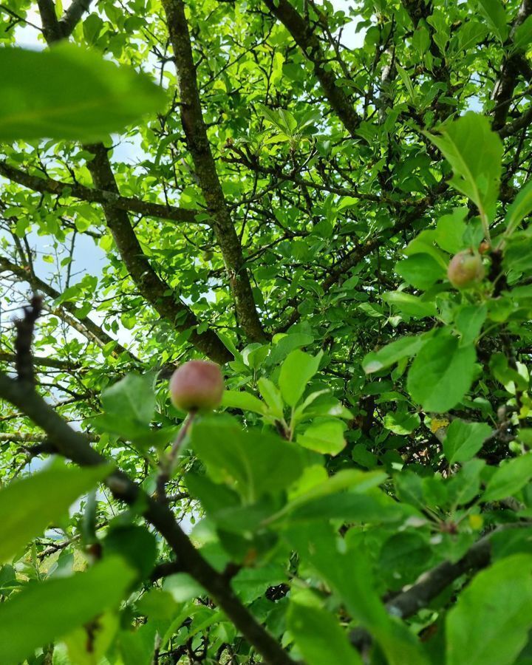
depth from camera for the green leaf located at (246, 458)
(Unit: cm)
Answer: 31.2
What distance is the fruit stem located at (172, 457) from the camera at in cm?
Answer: 32.8
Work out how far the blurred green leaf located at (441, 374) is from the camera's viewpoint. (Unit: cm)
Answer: 46.5
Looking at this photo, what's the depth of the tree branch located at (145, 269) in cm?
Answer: 165.8
